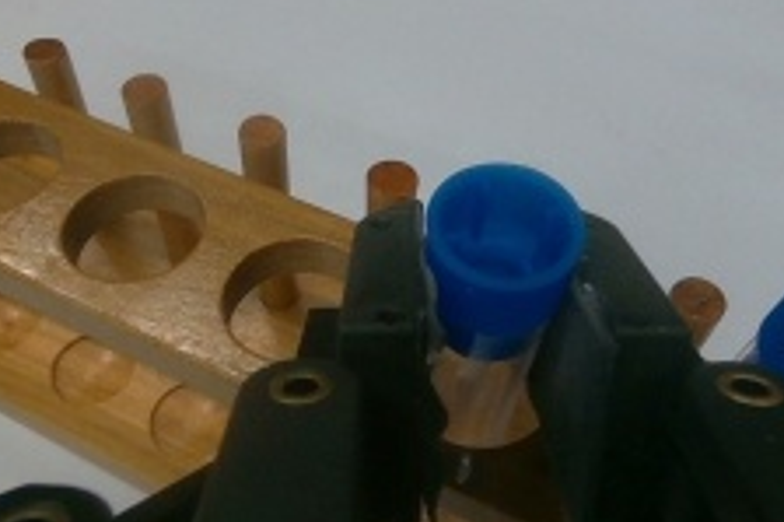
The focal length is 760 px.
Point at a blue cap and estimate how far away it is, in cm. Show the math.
Position in the image: (505, 225)
Edge pixels: (505, 166), (505, 355)
Span in the image = 355 − 166 = 189 px
Real span ≈ 2.2 cm
Depth = focal length × real span ÷ span in the image = 760 × 2.2 ÷ 189 = 8.8 cm
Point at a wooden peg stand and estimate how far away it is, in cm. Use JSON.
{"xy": [103, 338], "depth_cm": 11.9}
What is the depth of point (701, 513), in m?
0.069
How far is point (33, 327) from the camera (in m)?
0.190
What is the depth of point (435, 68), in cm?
28.8
